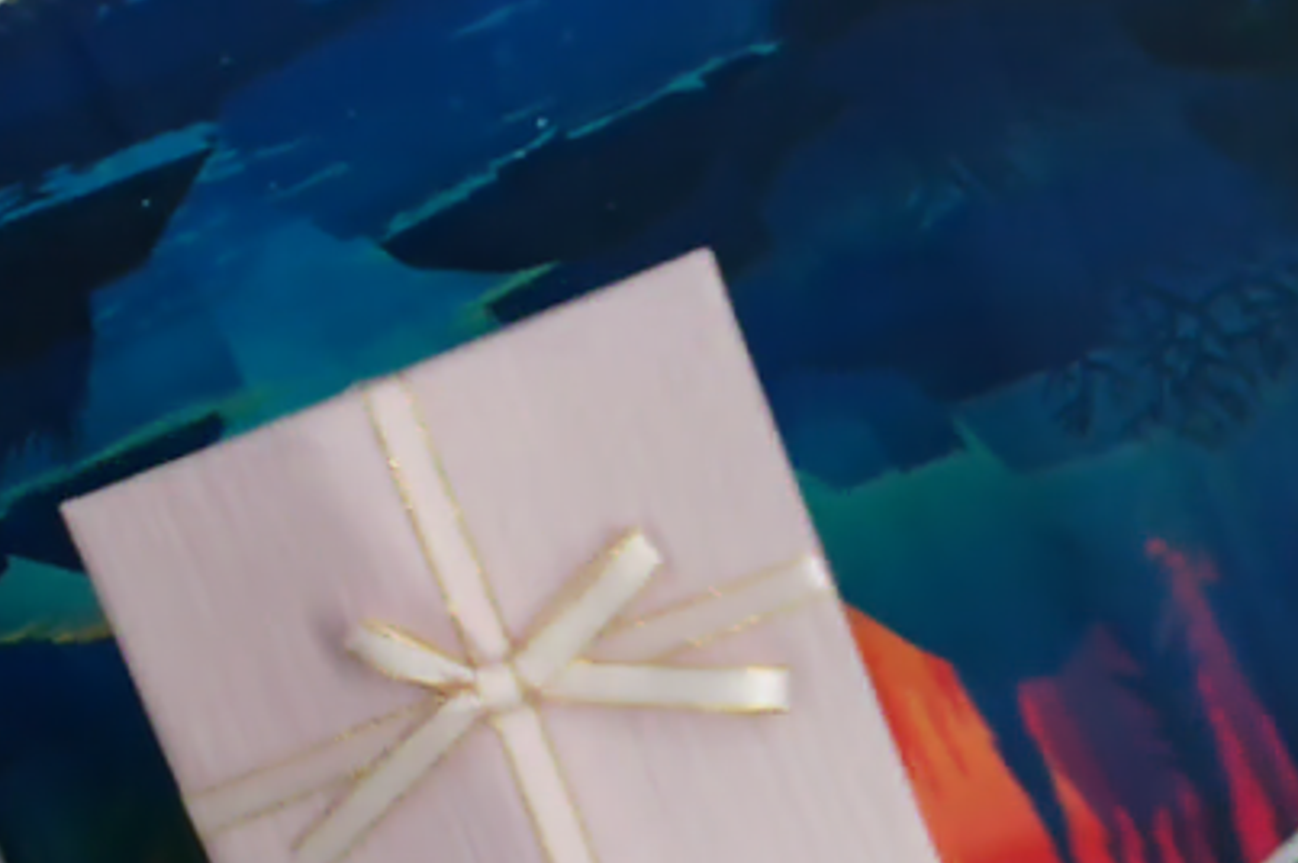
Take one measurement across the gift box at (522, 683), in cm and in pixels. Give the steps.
Actual size ≈ 14.4 cm
Opposite edges: (191, 815), (822, 564)
Size in the image = √((822 − 191)² + (815 − 564)²) = 679 px
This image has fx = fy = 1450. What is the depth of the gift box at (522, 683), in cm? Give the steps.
Distance from the camera = focal length × actual size ÷ size in the image = 1450 × 14.4 ÷ 679 = 30.8 cm
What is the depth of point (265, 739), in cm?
29.5
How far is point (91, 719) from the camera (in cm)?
39.2
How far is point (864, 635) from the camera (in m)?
0.394
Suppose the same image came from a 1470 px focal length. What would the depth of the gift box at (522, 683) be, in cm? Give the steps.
Distance from the camera = focal length × actual size ÷ size in the image = 1470 × 14.4 ÷ 679 = 31.2 cm
